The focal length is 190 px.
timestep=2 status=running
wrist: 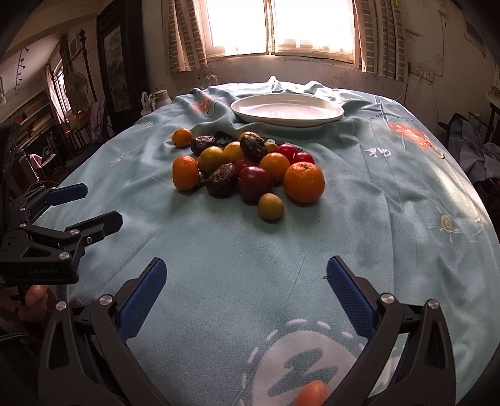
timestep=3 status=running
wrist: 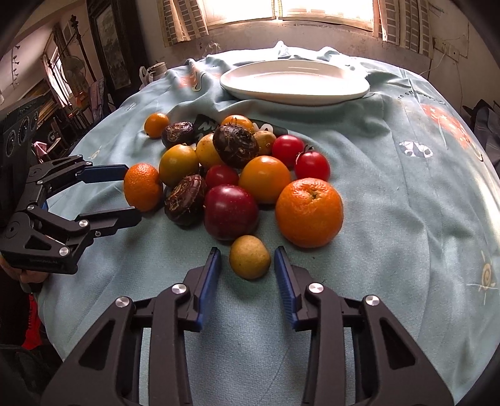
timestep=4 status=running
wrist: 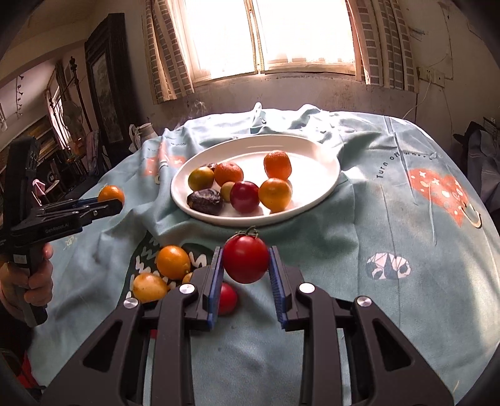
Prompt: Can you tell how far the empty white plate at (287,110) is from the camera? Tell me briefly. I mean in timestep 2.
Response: Somewhere near 16.7 inches.

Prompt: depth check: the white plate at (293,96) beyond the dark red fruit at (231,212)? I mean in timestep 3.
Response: Yes

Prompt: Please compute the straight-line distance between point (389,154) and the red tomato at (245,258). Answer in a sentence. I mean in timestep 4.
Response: I'd say 13.6 inches.

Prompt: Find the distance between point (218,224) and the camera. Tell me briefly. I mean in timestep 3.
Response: 4.8 inches, roughly.

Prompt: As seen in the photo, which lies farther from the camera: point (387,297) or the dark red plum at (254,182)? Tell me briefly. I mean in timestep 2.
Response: Looks like the dark red plum at (254,182).

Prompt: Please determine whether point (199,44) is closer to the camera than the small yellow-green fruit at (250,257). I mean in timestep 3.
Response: No

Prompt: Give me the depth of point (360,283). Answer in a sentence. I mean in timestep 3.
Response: Its depth is about 3.8 inches.

